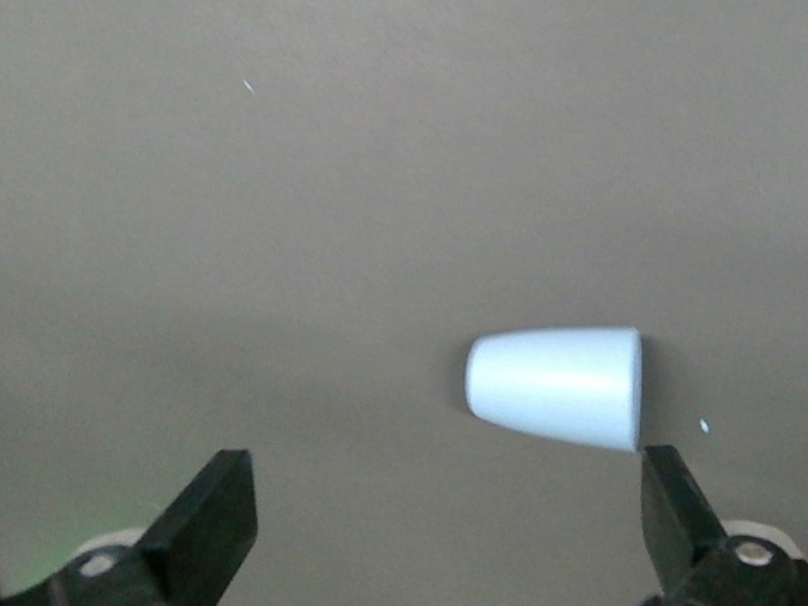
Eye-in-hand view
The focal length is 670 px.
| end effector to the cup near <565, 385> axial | 244 mm |
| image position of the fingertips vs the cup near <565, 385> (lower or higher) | lower |
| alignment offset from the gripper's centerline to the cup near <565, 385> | right 55 mm, down 50 mm |
